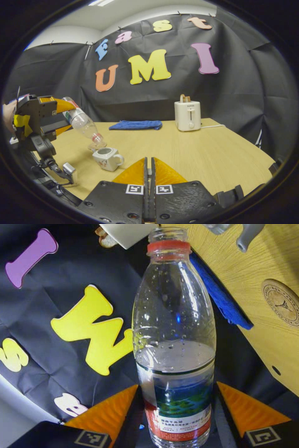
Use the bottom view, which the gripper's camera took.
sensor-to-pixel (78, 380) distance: 863 millimeters.
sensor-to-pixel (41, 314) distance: 738 millimeters.
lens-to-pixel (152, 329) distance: 108 millimeters.
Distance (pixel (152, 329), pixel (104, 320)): 624 millimeters.
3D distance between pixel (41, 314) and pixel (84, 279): 293 millimeters.
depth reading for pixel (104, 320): 703 millimeters.
